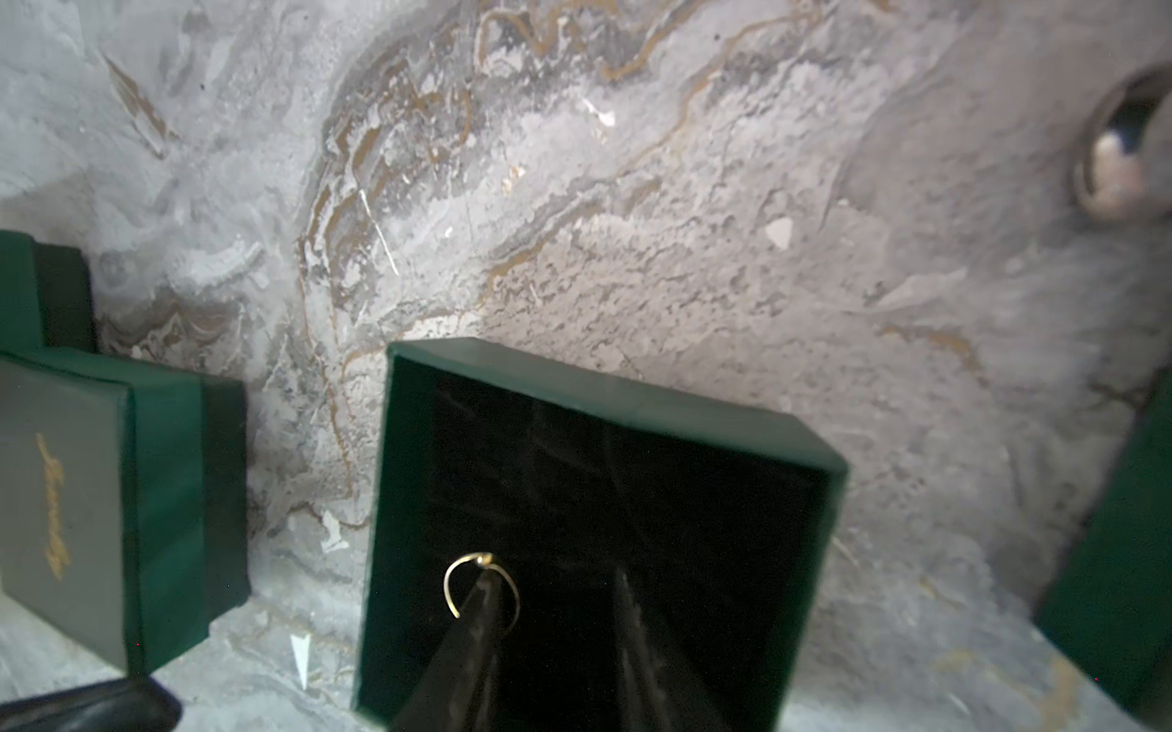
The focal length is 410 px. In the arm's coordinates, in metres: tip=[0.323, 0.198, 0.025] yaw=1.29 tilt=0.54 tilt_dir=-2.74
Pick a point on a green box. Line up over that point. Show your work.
Green box: pixel (124, 542)
Going straight down, the gripper lands at: (583, 564)
Offset right in the picture ≈ -0.130 m
Offset up in the picture ≈ -0.001 m
Picture right, in the arm's axes = (cos(yaw), sin(yaw)) = (cos(1.29), sin(1.29)) = (0.277, 0.961)
Picture up, in the arm's axes = (-sin(yaw), cos(yaw)) = (-0.961, 0.277)
Move = offset right × picture right + offset up × picture up = -0.130 × (0.277, 0.961) + (-0.001) × (-0.961, 0.277) = (-0.035, -0.125) m
New position = tip + move = (0.323, 0.198) + (-0.035, -0.125) = (0.288, 0.073) m
Length of the move = √((-0.035)² + (-0.125)²) = 0.130 m
Lined up to begin with (within 0.02 m)? 0.130 ≥ 0.02, so no
